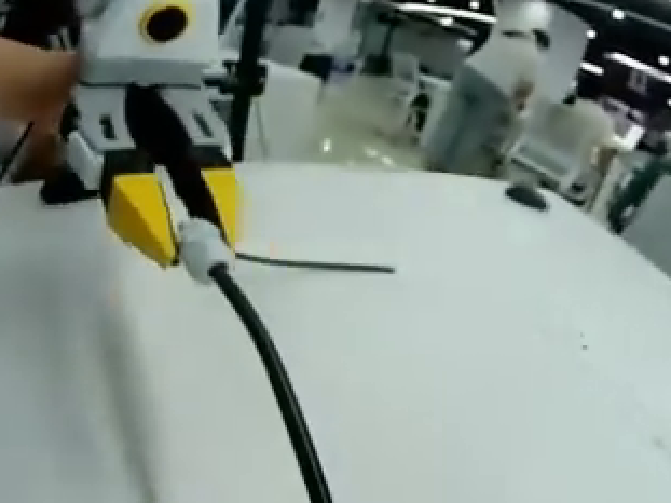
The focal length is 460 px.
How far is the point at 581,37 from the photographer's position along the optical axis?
183.10 inches

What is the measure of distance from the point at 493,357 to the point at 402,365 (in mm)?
100

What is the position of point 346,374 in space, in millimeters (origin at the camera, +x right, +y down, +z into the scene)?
(8, 92, 332)

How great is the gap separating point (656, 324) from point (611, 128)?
3404 mm

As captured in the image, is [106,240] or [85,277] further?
[106,240]

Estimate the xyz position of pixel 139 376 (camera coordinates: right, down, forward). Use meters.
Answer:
(-0.136, 0.081, 0.285)

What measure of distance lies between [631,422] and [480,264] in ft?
0.914

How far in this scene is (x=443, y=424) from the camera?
1.006 feet

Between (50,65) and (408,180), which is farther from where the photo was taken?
(408,180)

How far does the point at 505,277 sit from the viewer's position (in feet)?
1.835

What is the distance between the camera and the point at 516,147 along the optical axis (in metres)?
3.442

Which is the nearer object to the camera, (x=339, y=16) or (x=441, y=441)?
(x=441, y=441)

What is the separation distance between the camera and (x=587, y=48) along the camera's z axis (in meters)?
4.673

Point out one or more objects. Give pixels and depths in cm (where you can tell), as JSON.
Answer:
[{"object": "gland", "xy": [195, 260], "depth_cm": 18.2}, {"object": "cable", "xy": [290, 411]}]

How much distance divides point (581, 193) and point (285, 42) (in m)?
2.507

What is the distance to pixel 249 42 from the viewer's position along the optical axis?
2.416 feet

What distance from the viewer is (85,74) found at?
0.716 feet

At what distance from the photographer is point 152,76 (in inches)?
9.56
